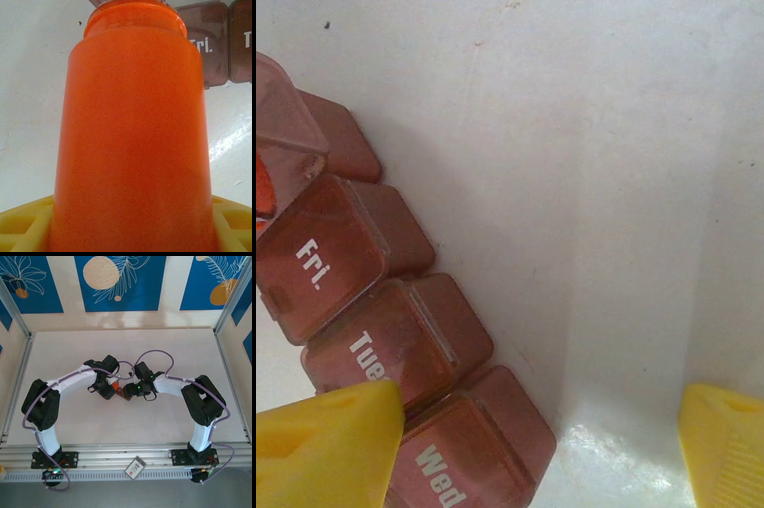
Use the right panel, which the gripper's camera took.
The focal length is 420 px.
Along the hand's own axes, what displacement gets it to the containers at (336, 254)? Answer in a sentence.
The move is 47 mm left, 30 mm up and 15 mm forward.
